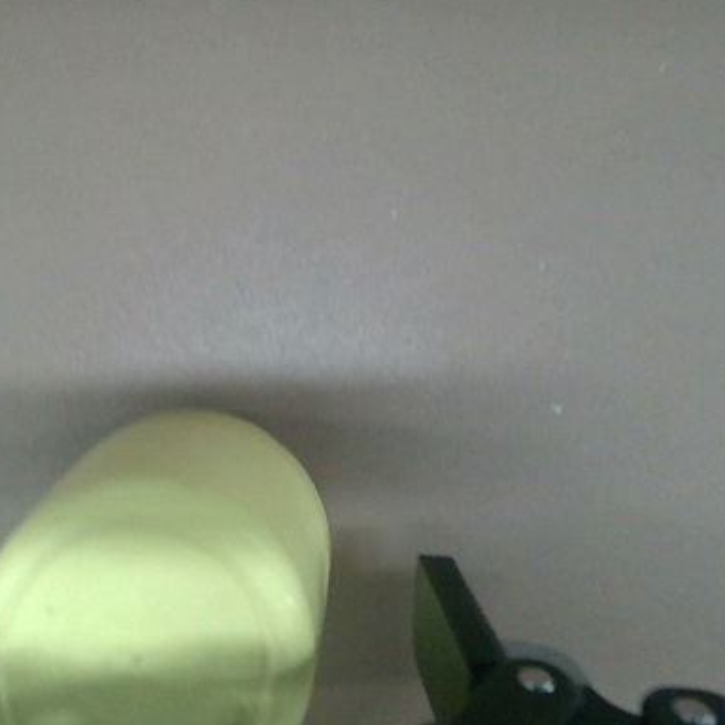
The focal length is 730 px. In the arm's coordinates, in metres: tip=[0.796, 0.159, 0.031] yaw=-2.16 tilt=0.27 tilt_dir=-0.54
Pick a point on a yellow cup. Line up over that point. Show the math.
Yellow cup: at (148, 614)
Spot straight below the gripper: (207, 572)
Offset right in the picture ≈ -0.006 m
Offset up in the picture ≈ 0.003 m
Picture right, in the arm's axes = (cos(yaw), sin(yaw)) = (cos(-2.16), sin(-2.16)) = (-0.556, -0.831)
Picture up, in the arm's axes = (-sin(yaw), cos(yaw)) = (0.831, -0.556)
Move = offset right × picture right + offset up × picture up = -0.006 × (-0.556, -0.831) + 0.003 × (0.831, -0.556) = (0.006, 0.003) m
Target = tip + move = (0.796, 0.159) + (0.006, 0.003) = (0.802, 0.162) m
Distance to move = √(0.006² + 0.003²) = 0.007 m
Lined up before moving (within 0.02 m)? 0.007 < 0.02, so yes
